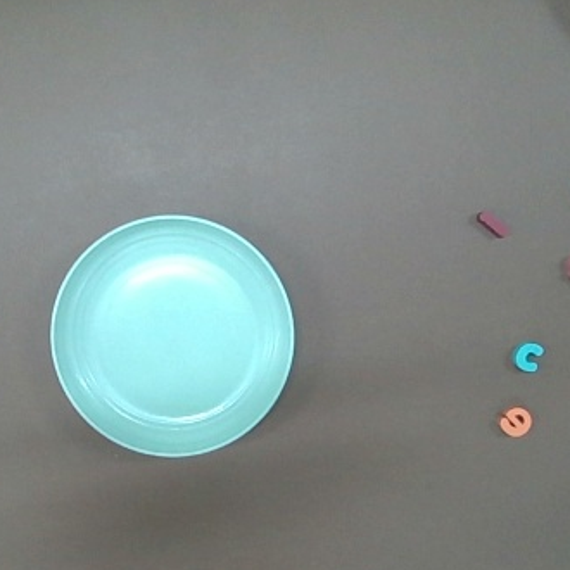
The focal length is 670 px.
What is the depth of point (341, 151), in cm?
54.9
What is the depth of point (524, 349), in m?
0.567
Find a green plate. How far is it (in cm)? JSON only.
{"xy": [171, 335], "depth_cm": 55.9}
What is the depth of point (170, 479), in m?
0.583
